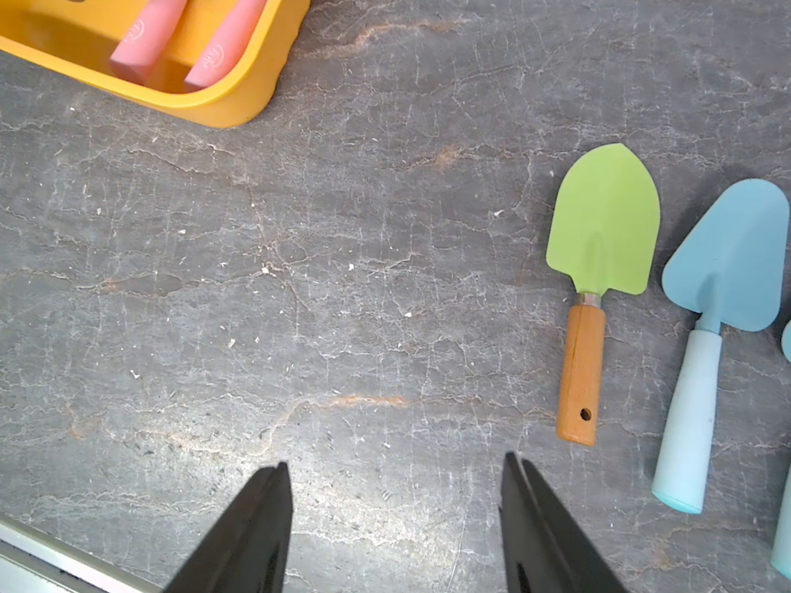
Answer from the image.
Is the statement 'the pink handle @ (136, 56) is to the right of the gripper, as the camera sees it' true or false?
false
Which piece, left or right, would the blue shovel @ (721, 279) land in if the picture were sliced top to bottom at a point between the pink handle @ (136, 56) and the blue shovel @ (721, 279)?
right
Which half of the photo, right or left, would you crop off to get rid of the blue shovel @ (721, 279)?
right
